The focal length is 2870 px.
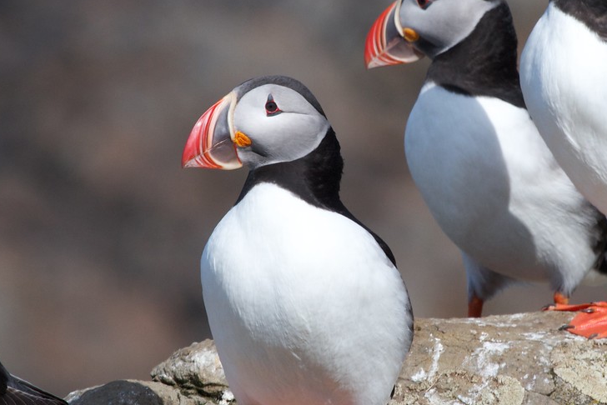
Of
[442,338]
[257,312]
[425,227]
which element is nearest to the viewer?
[257,312]

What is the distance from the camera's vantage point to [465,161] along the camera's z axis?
12.7 m

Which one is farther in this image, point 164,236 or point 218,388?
point 164,236

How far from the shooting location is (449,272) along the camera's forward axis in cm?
2545

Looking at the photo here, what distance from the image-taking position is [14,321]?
25421 mm

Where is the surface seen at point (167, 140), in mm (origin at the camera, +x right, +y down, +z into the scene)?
(-1363, -621, 28739)

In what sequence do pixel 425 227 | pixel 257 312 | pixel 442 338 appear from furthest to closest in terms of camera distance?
pixel 425 227 → pixel 442 338 → pixel 257 312

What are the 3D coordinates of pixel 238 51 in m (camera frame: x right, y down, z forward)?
(-0.67, -1.54, 29.24)

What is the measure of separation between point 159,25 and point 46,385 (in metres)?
6.58

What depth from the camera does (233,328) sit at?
8874 mm

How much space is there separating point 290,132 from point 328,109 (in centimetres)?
2007

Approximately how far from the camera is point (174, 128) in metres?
28.8

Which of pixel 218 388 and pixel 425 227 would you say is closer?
pixel 218 388

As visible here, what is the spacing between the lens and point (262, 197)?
8876mm

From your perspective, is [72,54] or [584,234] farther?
[72,54]

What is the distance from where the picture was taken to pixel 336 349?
8.80 m

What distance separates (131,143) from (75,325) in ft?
10.9

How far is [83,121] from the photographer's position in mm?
29336

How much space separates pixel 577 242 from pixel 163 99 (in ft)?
53.3

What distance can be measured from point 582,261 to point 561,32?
6.31ft

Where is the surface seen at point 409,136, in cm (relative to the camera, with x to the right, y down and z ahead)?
(49, -30, 1319)

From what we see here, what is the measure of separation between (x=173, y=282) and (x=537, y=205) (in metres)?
14.1

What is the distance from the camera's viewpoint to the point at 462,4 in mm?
12776
